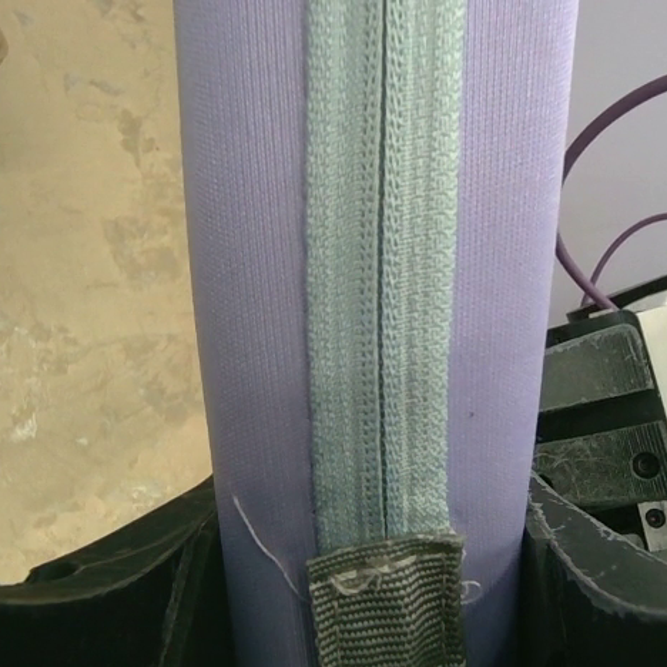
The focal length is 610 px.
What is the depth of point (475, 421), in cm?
7.4
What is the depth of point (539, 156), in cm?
6.9
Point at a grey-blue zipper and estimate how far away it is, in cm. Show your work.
Location: (385, 285)
Edge pixels: (308, 275), (452, 277)
Size in the image = √((452 - 308)² + (277 - 275)²) = 144 px
Real size ≈ 1.6 cm
Distance = focal length · real size / size in the image = 610 · 1.6 / 144 = 6.8 cm
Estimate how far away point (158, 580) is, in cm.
8.0
